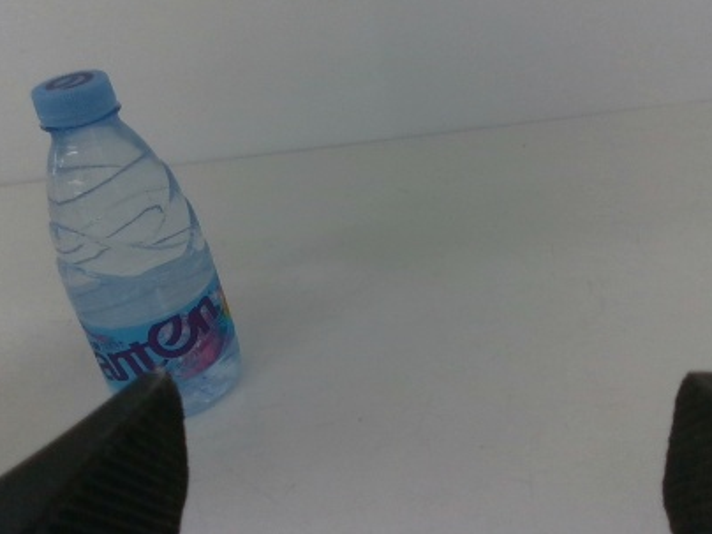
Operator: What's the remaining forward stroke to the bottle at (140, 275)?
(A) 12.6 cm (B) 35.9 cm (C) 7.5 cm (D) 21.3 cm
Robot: D
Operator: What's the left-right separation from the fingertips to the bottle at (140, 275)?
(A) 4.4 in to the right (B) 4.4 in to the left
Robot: B
